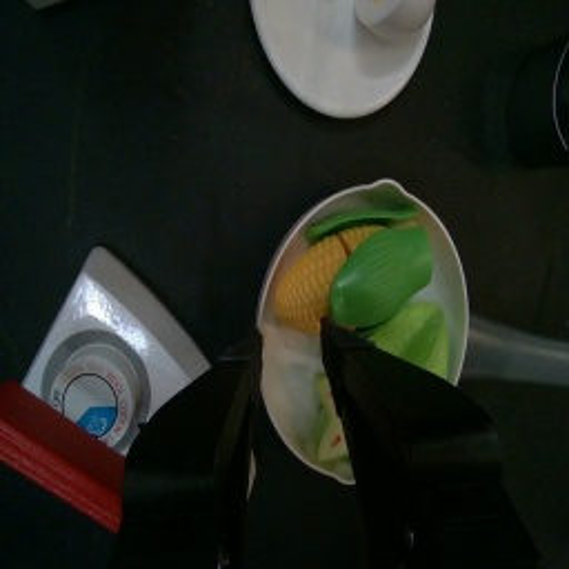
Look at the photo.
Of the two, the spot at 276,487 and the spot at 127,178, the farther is the spot at 276,487.
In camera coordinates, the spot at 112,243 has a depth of twenty-one centimetres.
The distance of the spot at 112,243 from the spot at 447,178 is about twenty-three centimetres.
